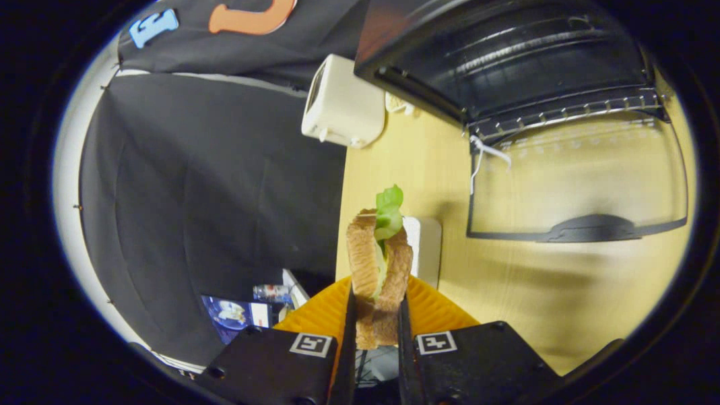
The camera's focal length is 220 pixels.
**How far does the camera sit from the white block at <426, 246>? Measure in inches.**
~10.2 inches

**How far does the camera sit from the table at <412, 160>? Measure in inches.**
~14.6 inches

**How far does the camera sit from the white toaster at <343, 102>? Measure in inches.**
~14.2 inches

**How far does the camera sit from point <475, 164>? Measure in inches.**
~10.2 inches

